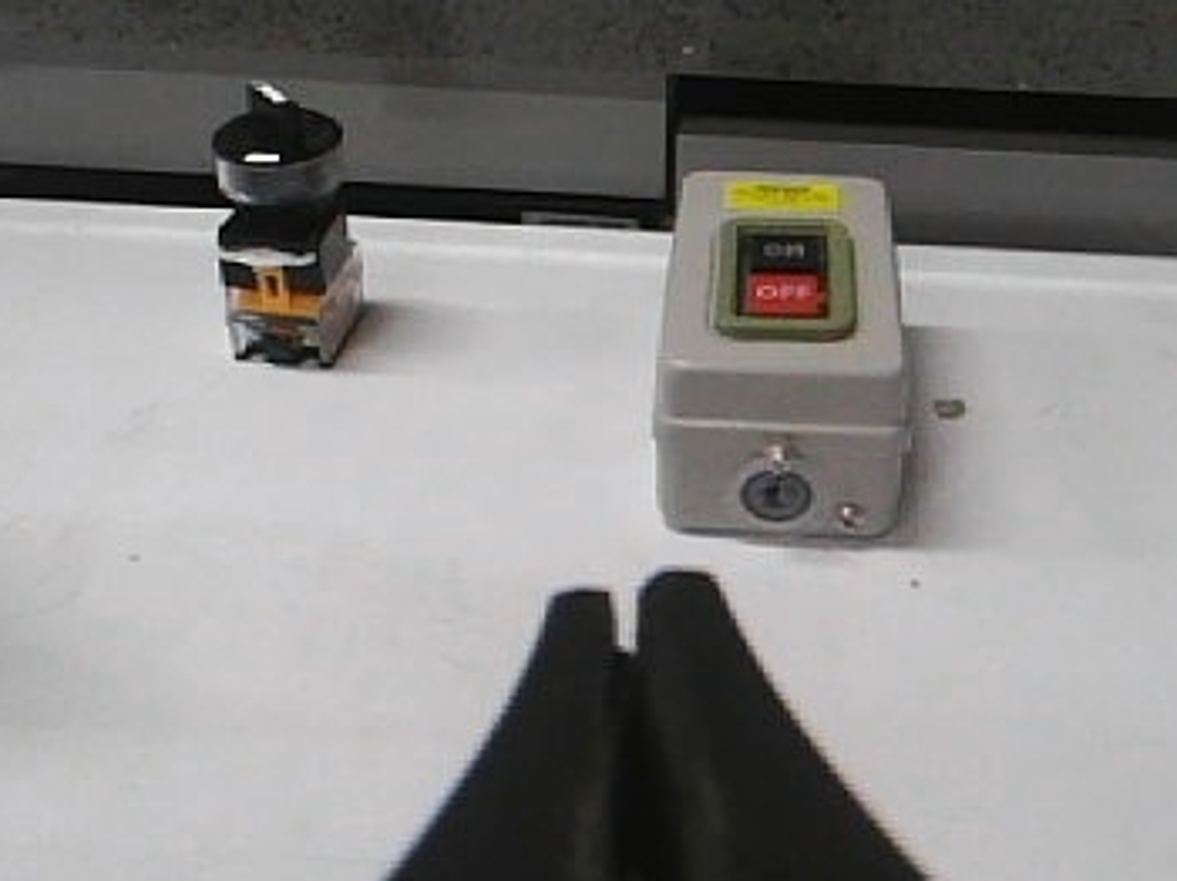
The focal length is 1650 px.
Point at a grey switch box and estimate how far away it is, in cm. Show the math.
Position in the image: (781, 415)
Edges: (659, 351), (905, 361)
Apparent size = sqrt((905 - 659)^2 + (361 - 351)^2) = 246 px
Physical size: about 5.5 cm
Distance from the camera = focal length * physical size / apparent size = 1650 * 5.5 / 246 = 36.9 cm
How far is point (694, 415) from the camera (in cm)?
37.7
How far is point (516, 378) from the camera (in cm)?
45.7
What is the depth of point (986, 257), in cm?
51.5
